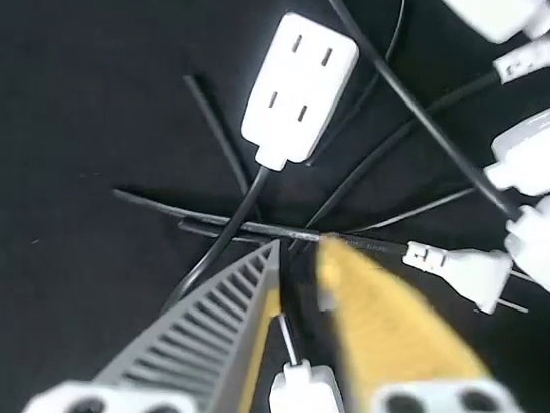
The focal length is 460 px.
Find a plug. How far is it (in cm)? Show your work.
Position in the image: (311, 59)
Opposite edges: (263, 165), (324, 27)
Apparent size = √((324 - 263)² + (165 - 27)²) = 151 px
True size ≈ 5.5 cm
Distance from the camera = focal length × true size / apparent size = 460 × 5.5 / 151 = 16.8 cm
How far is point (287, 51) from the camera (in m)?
0.158
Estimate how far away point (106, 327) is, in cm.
21.1
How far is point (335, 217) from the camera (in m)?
0.187
